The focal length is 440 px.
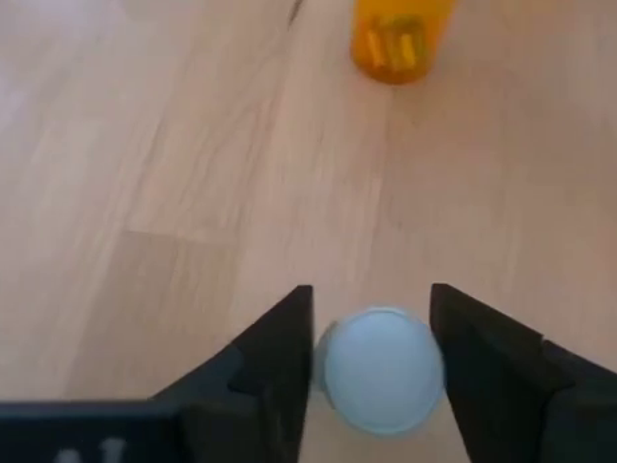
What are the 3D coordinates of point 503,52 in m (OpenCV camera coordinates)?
(0.096, -0.088, 0.205)

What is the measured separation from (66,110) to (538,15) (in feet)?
0.766

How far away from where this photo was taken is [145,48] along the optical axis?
211 mm

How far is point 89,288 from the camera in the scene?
0.549ft

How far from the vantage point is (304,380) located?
87 millimetres

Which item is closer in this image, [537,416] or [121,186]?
[537,416]

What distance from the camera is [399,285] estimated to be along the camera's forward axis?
16.3 cm

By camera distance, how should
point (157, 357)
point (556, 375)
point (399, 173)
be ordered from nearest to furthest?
point (556, 375) → point (157, 357) → point (399, 173)

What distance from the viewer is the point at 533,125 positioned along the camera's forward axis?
0.189 metres

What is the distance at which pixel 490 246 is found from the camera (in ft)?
0.551

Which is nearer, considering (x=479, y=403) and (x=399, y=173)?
(x=479, y=403)

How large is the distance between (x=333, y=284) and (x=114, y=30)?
16.5cm

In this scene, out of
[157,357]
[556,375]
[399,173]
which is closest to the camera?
[556,375]

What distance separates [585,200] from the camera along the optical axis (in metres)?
0.175

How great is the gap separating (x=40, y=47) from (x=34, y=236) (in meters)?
0.098

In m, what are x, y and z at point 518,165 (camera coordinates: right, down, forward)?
(0.091, -0.029, 0.181)

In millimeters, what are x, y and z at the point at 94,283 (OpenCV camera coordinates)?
(-80, 19, 168)

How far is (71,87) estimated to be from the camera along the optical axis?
0.667 ft

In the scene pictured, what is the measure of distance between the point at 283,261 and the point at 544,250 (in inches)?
4.10

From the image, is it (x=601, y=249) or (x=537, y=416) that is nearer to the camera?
(x=537, y=416)

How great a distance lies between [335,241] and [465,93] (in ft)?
0.315

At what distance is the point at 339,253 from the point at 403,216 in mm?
31

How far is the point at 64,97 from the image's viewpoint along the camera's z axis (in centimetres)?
20.1
